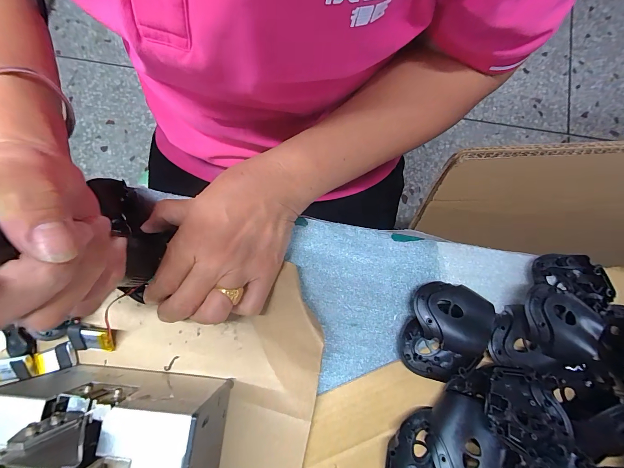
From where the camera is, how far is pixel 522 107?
1.07m

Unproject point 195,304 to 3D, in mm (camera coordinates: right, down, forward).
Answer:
(-83, 50, 211)

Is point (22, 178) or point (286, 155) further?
point (286, 155)

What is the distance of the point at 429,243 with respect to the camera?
262 millimetres

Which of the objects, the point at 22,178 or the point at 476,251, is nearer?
the point at 22,178

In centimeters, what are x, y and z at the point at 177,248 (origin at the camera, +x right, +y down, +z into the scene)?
(-9.3, 1.0, 20.4)

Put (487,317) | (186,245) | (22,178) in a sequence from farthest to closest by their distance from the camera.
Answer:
1. (487,317)
2. (186,245)
3. (22,178)

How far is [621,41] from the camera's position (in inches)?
44.94

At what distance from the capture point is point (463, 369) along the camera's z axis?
0.725 ft

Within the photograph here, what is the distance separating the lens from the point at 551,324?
0.21 meters

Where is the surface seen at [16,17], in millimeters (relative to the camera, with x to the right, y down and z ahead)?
(-223, -163, 222)

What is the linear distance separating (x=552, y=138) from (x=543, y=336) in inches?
44.99

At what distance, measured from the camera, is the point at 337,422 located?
23.0 centimetres

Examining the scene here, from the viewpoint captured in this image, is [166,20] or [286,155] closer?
[166,20]

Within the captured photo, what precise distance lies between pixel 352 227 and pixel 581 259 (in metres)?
0.18

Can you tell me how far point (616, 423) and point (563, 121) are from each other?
122.5 cm

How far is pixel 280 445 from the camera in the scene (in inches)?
8.89

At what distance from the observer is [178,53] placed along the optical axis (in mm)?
173

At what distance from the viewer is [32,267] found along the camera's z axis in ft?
0.39

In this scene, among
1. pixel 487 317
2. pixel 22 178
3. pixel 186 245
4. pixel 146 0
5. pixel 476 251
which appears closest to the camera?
pixel 22 178

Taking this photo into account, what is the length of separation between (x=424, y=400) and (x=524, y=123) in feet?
3.89

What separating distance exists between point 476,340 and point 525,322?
0.04 metres

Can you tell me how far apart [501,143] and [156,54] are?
3.901ft
